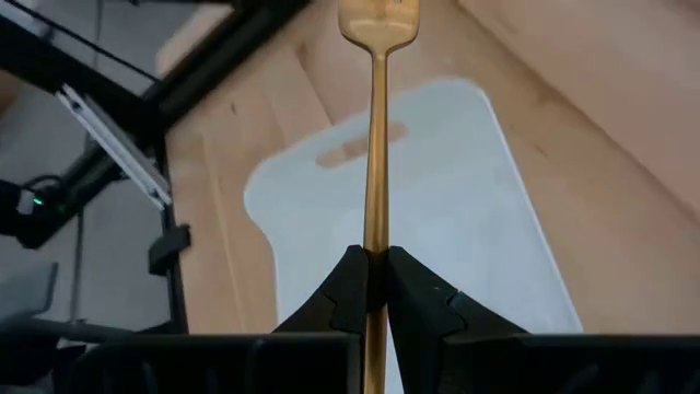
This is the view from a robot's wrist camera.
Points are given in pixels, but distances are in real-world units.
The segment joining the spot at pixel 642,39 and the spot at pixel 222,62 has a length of 37 centimetres.
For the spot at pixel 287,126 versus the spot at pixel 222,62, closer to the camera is the spot at pixel 287,126.
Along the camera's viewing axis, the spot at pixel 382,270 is 10 centimetres out.
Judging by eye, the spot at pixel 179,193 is 38 centimetres from the camera.
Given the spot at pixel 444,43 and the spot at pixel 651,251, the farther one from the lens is the spot at pixel 444,43.
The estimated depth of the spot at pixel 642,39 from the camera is 20 centimetres.
